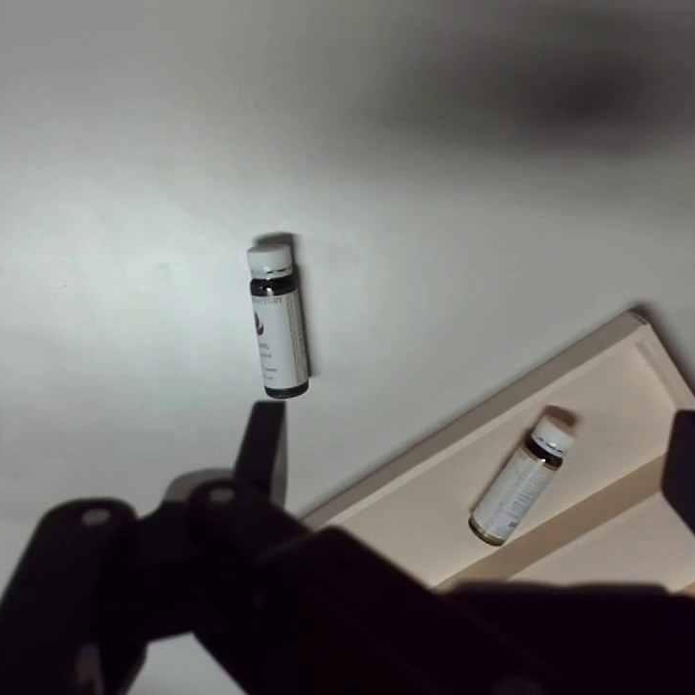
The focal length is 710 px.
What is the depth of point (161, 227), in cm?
36.1
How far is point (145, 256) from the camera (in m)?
0.37
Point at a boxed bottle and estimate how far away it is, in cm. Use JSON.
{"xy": [517, 488], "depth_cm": 38.6}
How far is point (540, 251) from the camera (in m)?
0.37
